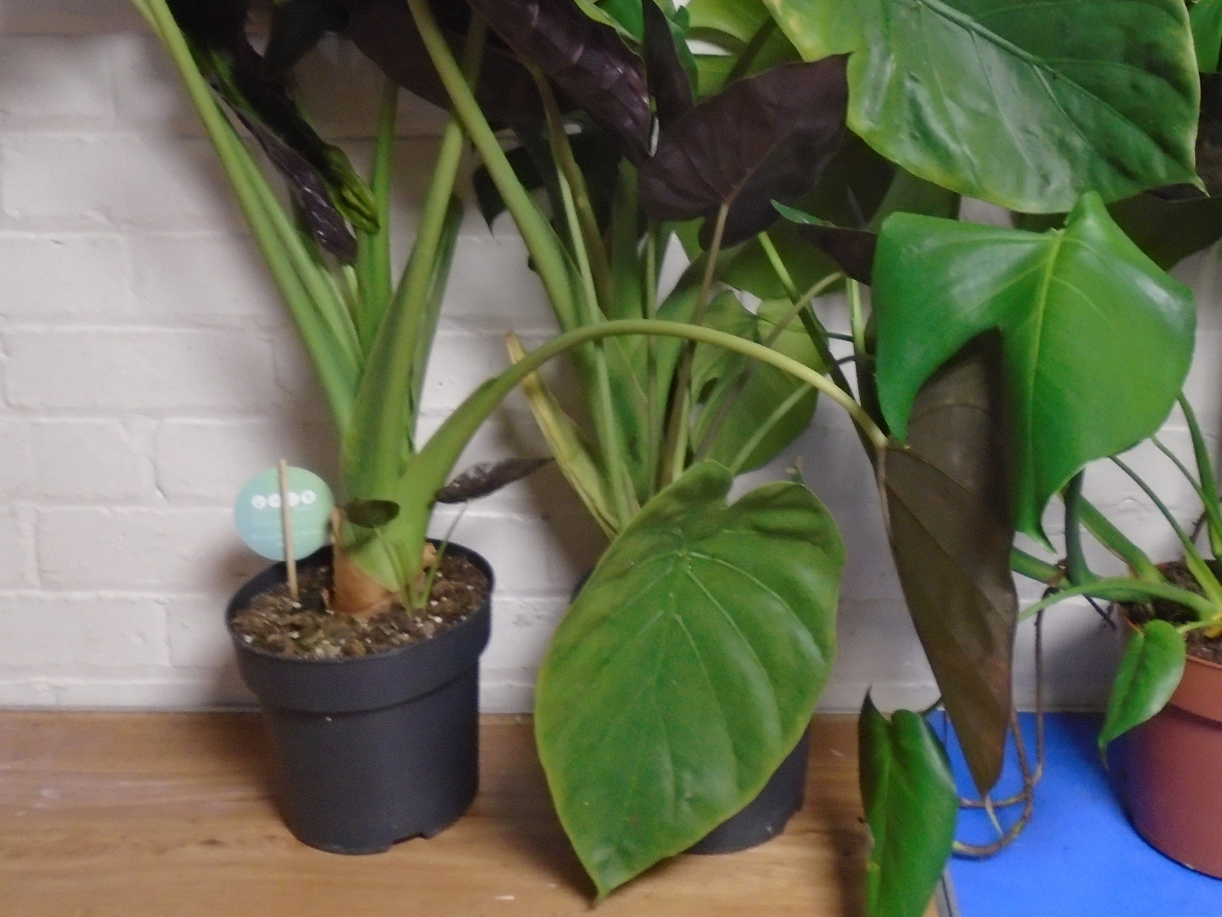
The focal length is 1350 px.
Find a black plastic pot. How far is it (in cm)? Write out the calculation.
Location: (369, 728)
Endpoints: (305, 559), (412, 835)
Size in the image = sqrt((412 - 305)^2 + (835 - 559)^2) = 296 px
Actual size: about 21.7 cm
Distance = focal length * actual size / size in the image = 1350 * 21.7 / 296 = 99.0 cm
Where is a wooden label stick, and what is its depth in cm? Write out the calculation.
Location: (287, 531)
Endpoints: (279, 459), (297, 602)
Size in the image = sqrt((297 - 279)^2 + (602 - 459)^2) = 144 px
Actual size: about 10.7 cm
Distance = focal length * actual size / size in the image = 1350 * 10.7 / 144 = 100.3 cm
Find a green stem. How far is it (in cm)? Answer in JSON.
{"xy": [238, 170], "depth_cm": 96.4}
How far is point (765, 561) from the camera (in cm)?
87.8
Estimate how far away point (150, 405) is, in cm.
120.9
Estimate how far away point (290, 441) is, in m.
1.203
